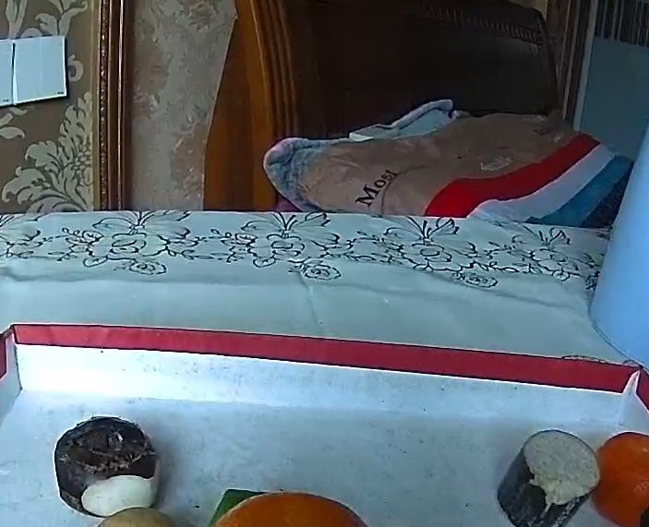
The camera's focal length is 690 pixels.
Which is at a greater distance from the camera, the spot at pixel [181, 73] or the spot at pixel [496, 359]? The spot at pixel [181, 73]
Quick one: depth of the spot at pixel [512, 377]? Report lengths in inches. 12.9 inches
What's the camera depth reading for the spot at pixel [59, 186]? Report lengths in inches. 38.2 inches
